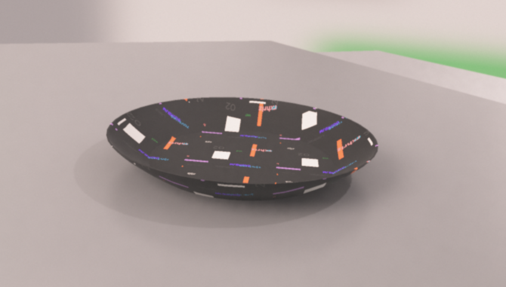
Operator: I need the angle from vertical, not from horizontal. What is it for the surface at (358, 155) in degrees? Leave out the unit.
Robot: 50
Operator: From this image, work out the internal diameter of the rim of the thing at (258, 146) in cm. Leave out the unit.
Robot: 28
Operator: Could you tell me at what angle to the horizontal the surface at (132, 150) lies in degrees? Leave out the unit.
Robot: 38
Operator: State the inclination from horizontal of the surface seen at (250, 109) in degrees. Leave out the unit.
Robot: 41
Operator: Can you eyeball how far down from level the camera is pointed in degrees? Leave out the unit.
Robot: 19
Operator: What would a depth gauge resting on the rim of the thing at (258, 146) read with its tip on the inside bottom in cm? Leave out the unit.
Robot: 3
